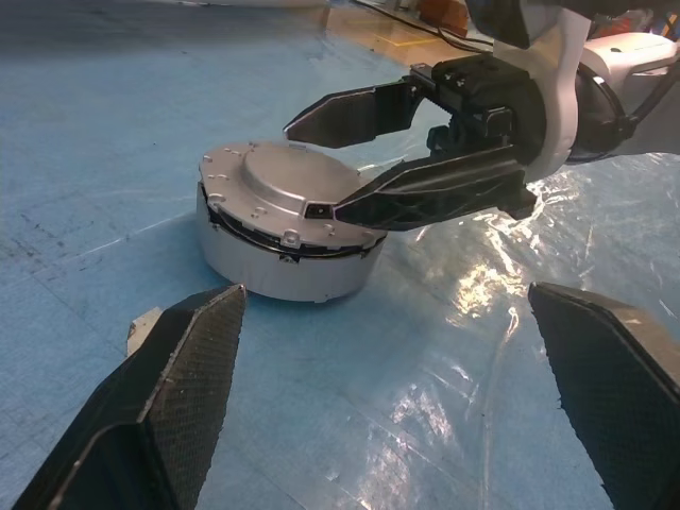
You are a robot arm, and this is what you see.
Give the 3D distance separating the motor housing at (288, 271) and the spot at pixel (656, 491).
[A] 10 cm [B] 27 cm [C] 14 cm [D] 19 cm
C
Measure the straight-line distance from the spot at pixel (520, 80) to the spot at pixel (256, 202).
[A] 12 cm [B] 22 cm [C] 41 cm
A
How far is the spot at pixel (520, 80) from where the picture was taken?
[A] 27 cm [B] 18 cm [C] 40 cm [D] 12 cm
B
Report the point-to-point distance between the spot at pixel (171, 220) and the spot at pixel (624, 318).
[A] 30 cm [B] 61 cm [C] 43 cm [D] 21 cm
D
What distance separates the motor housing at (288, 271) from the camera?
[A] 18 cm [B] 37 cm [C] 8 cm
A
